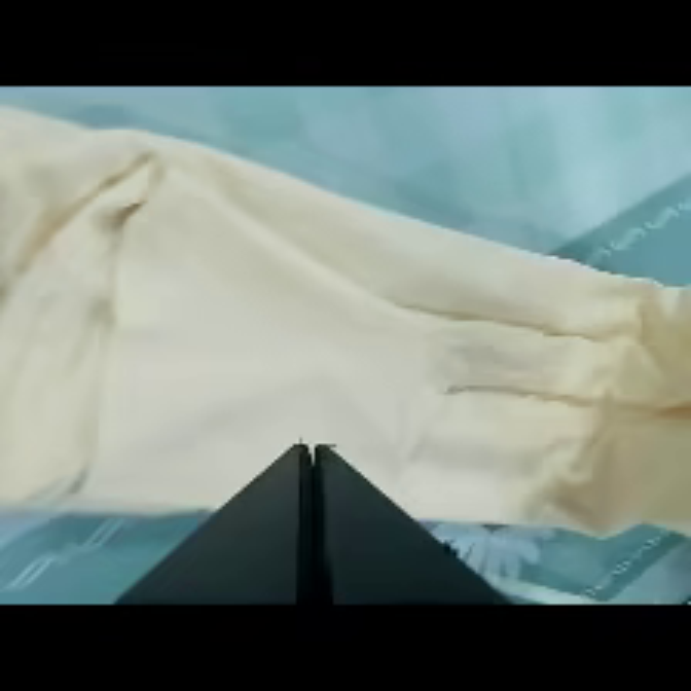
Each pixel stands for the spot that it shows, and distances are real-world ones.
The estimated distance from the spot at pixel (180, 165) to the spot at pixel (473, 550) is 29.6cm.
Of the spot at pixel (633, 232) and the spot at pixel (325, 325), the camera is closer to the spot at pixel (325, 325).
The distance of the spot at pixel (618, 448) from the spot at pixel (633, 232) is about 14.5cm.
